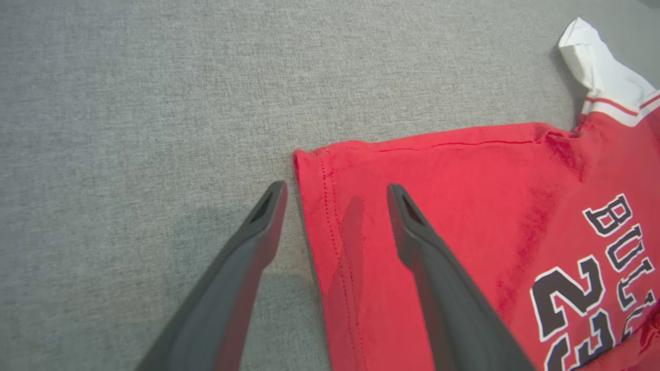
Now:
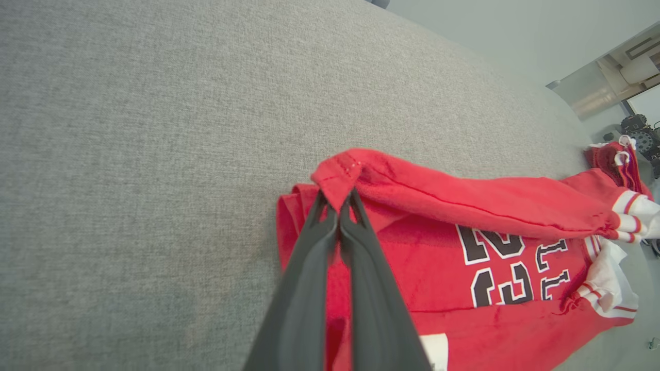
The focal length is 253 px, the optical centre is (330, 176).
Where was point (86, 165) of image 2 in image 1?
[101, 351]
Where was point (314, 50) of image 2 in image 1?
[324, 82]
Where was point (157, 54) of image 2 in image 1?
[128, 176]
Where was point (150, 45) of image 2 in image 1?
[115, 165]
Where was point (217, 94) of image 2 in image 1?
[214, 208]
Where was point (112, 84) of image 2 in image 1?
[90, 241]
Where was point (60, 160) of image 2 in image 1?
[74, 354]
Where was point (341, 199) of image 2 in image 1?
moved
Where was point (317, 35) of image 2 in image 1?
[324, 52]
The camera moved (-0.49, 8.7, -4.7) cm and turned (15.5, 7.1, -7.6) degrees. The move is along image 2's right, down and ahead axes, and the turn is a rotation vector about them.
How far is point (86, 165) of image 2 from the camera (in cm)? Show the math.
Match in image 1: (101, 351)
Lens distortion: too large to triangulate
Depth ≈ 11.1 cm
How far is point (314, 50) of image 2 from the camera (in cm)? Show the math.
Match in image 1: (324, 82)
Lens distortion: small
With the camera's turn undone = (324, 82) rotated by (-15.5, -7.1, 7.6) degrees = (301, 152)
Parallax in y = 152 - 50 = 102 px
Pixels from centre = 152 - 176 = -24 px
Depth = (focal length * move down - pixels from centre * move ahead) / parallax = (253 * 8.7 - (-24) * (-4.7)) / 102 = (2201.1 - 112.8) / 102 = 2088.3 / 102 = 20.5 cm
